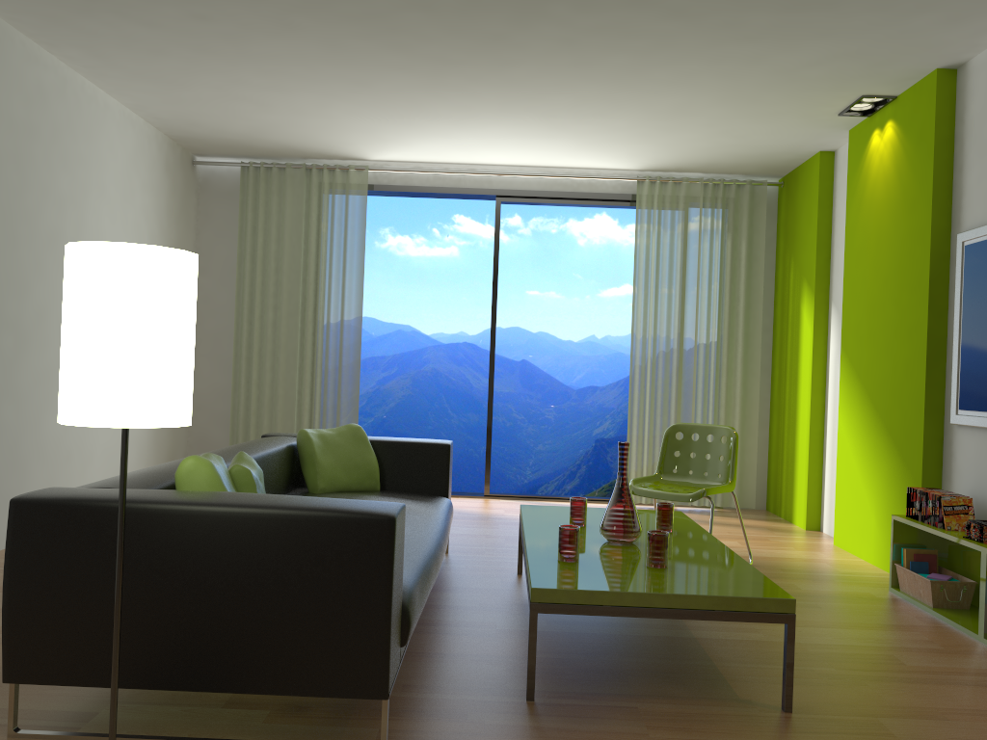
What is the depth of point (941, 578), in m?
3.930
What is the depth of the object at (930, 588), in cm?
400.8
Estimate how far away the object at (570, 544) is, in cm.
303.1
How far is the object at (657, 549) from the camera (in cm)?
299.0
